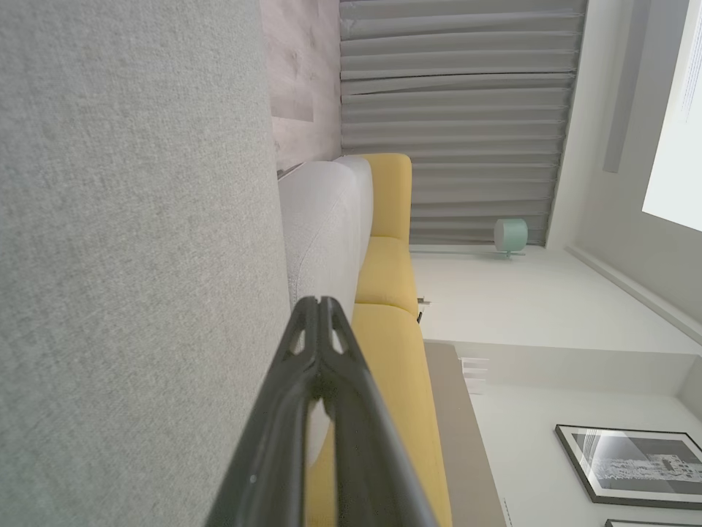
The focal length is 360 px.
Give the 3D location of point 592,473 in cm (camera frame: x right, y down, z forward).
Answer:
(104.0, 90.3, 156.0)

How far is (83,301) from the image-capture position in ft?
0.38

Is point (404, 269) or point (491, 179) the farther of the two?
point (491, 179)

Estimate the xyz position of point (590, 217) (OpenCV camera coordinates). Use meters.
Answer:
(2.211, -0.422, 3.517)

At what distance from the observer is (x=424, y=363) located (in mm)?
1463

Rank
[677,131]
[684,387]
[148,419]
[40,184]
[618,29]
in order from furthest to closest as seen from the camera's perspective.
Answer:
[618,29] > [677,131] > [684,387] > [148,419] > [40,184]

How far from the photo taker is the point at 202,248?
194mm

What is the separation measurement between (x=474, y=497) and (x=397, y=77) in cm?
330.8

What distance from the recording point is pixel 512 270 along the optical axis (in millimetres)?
3182

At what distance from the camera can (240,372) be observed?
0.802 feet

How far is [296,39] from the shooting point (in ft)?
5.95

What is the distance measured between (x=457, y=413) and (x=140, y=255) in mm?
1636

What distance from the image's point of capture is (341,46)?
3303mm

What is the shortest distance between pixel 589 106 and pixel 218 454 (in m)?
4.04

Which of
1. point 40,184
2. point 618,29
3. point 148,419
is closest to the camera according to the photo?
point 40,184

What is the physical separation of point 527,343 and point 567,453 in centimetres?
57.6

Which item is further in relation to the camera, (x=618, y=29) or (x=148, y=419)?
(x=618, y=29)

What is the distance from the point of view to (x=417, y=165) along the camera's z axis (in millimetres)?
3625

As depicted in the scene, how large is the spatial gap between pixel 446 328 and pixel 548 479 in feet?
2.96

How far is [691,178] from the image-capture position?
2430mm

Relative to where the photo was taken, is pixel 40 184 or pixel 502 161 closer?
pixel 40 184

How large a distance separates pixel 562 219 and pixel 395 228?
184.8cm

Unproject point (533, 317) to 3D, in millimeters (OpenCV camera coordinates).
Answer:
(1155, 345, 2374)
